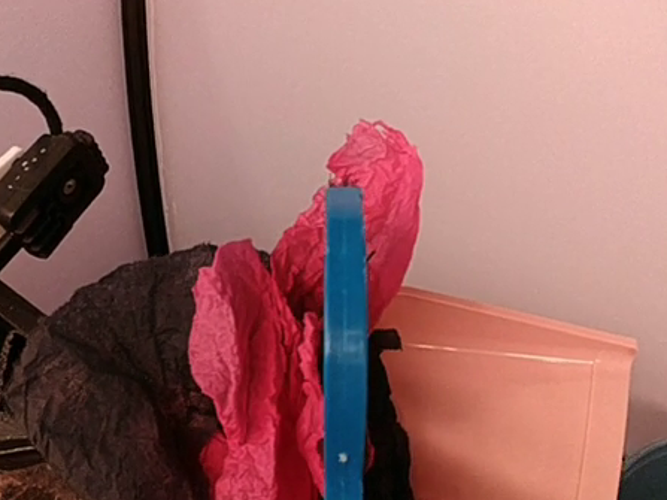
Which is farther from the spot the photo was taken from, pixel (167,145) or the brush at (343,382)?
Pixel (167,145)
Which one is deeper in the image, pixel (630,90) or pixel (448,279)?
Pixel (448,279)
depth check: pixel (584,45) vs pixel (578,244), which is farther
Pixel (578,244)
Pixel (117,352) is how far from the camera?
About 11.9 cm
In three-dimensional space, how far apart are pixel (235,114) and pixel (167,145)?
About 17.1 cm
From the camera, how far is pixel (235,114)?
About 72.4 cm
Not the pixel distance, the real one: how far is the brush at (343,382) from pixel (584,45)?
About 50.7 cm
